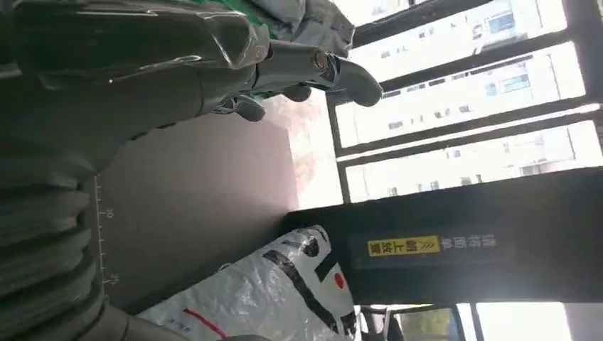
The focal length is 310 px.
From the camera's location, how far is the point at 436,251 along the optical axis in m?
0.387

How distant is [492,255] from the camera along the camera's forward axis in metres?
0.358

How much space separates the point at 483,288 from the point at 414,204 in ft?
0.409

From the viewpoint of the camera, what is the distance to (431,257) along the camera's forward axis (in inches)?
15.32

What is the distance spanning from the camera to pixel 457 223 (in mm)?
378

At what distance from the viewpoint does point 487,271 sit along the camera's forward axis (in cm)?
36.0

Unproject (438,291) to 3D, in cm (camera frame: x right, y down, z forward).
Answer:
(16.7, 15.2, 38.5)

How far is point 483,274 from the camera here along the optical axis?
0.362 m

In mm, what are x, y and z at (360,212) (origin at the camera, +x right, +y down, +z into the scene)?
(77, 57, 436)

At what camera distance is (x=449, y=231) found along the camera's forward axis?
0.381 m

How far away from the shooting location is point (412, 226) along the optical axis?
0.403 m

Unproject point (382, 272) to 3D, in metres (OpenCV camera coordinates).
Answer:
(0.103, 0.138, 0.417)

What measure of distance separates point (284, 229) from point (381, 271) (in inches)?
6.52

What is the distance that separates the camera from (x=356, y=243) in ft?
1.432
